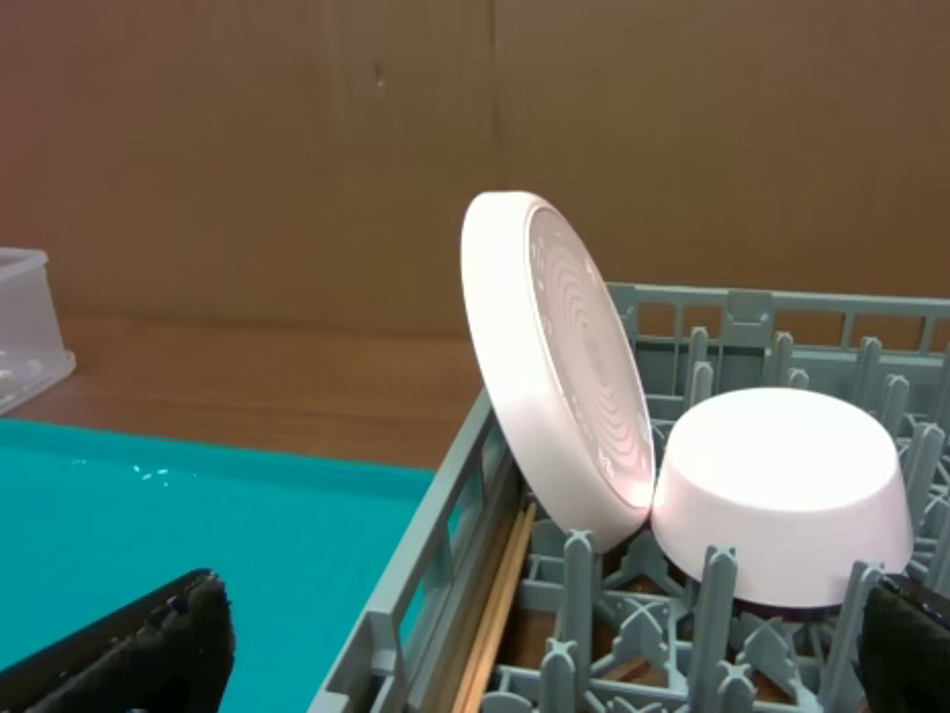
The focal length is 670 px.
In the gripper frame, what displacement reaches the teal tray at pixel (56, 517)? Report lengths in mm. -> Left by 299 millimeters, then down by 179 millimeters, then forward by 252 millimeters.
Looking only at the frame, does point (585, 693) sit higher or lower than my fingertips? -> Lower.
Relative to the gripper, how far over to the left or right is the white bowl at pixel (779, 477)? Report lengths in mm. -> Right by 97 millimeters.
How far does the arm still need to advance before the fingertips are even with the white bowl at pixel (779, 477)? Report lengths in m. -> 0.159 meters.
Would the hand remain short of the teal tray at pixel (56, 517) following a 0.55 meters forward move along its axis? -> No.
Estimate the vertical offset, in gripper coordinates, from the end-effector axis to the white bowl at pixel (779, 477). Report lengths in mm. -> Down by 85 millimeters.
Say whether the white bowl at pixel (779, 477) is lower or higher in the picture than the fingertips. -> Higher.
